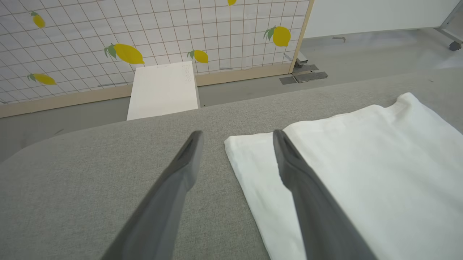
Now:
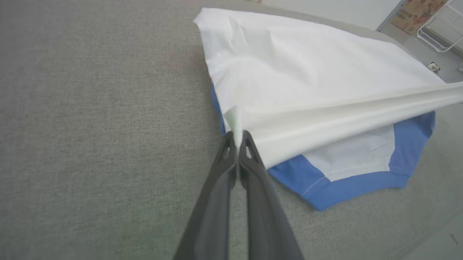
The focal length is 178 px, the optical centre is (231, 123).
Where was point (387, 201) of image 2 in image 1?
out of view
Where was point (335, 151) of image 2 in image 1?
out of view
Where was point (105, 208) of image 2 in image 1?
out of view
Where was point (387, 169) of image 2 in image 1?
out of view
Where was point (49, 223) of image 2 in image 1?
out of view
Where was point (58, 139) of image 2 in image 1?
out of view
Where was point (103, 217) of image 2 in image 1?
out of view
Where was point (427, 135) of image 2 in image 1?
out of view
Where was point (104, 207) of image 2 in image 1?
out of view
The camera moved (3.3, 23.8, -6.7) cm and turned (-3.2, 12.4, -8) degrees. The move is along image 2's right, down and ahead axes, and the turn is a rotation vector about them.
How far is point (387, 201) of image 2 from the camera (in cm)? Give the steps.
Same point in image 1: out of view, so can't triangulate
Depth ≈ 21.0 cm
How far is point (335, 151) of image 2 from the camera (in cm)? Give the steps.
Same point in image 1: out of view, so can't triangulate
Depth ≈ 19.6 cm
